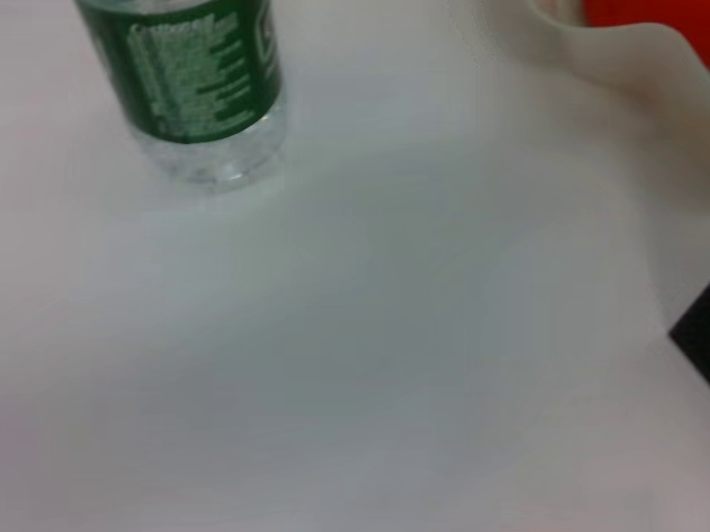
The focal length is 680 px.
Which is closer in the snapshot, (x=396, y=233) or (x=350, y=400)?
(x=350, y=400)

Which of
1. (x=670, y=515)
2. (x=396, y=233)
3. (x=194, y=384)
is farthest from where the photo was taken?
(x=396, y=233)

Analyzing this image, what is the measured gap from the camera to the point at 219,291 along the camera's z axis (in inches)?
9.25

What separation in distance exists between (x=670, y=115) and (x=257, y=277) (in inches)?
6.79

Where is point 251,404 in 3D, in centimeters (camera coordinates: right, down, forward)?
(-3.2, 4.3, 21.4)

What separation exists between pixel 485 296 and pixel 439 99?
92 millimetres

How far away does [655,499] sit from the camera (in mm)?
196

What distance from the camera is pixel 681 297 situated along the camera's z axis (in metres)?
0.229

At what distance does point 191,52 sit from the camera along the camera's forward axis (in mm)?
201

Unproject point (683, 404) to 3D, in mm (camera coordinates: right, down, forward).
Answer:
(101, 43, 210)

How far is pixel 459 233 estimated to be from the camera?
0.245 metres

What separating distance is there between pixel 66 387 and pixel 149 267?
4.8 cm

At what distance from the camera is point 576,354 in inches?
8.63

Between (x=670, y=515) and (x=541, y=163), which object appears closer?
(x=670, y=515)

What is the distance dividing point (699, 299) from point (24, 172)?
24.0 cm

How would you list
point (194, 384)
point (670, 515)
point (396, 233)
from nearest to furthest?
point (670, 515) < point (194, 384) < point (396, 233)

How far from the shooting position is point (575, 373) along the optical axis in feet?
0.709

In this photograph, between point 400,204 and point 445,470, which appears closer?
point 445,470

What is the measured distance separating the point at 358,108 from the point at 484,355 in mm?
116

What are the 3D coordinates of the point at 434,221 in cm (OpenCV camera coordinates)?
(2.9, -1.6, 24.7)

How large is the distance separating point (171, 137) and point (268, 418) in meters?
0.099

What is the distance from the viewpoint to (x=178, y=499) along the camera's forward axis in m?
0.200

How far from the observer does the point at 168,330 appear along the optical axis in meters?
0.228
